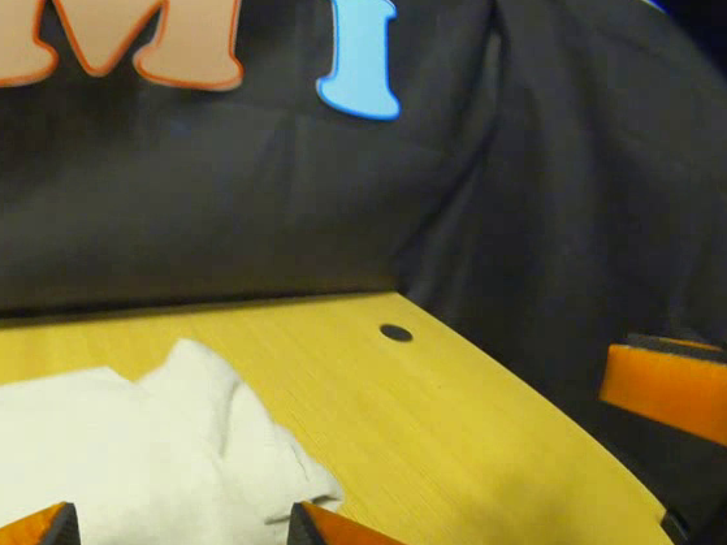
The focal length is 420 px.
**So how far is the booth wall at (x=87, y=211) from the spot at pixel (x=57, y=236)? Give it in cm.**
5 cm.

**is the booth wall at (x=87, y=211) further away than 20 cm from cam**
Yes.

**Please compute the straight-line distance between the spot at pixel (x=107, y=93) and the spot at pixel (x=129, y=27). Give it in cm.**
9 cm.

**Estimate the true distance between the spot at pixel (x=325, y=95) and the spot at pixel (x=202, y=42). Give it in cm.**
18 cm.

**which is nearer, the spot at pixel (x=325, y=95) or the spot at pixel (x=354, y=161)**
The spot at pixel (x=325, y=95).

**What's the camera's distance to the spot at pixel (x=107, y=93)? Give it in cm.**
32 cm.

